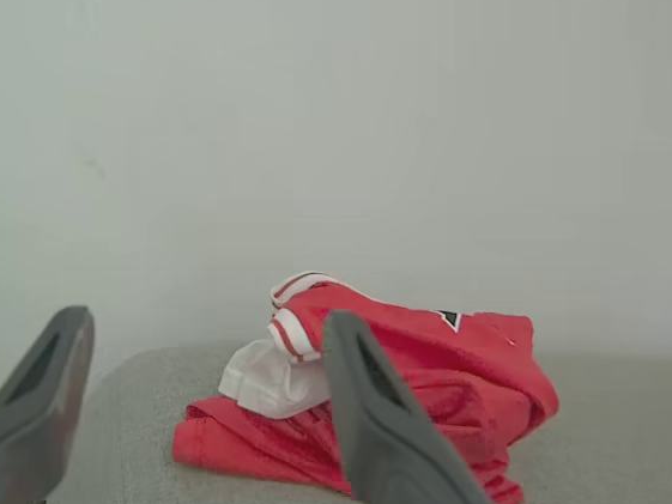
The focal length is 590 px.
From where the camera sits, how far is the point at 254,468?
319mm

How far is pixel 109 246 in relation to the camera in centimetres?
53.0

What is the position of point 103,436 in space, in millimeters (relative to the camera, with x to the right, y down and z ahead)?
(-155, 125, 365)

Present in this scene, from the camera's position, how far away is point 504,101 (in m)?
0.629

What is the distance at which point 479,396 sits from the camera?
295 mm

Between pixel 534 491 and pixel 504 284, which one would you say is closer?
pixel 534 491

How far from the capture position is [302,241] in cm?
60.9

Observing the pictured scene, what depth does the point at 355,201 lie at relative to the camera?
0.614 meters

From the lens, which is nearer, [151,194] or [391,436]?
[391,436]

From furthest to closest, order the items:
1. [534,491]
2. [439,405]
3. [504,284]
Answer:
[504,284] → [534,491] → [439,405]

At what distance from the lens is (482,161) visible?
0.650 metres

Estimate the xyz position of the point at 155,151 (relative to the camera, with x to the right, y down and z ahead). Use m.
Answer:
(-0.164, -0.093, 0.514)

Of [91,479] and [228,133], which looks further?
[228,133]

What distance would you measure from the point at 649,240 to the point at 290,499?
0.640 meters

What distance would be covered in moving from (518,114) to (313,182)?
22.0cm

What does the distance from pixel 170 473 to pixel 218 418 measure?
0.043 meters

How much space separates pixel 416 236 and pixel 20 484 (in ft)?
1.978

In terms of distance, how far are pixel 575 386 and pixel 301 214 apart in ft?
0.931

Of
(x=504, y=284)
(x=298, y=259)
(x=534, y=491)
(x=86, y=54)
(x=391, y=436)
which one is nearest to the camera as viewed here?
(x=391, y=436)

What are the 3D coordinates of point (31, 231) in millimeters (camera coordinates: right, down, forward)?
(-279, -21, 497)

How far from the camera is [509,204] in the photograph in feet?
2.246

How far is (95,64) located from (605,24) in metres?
0.491

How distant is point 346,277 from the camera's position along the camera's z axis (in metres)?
0.648
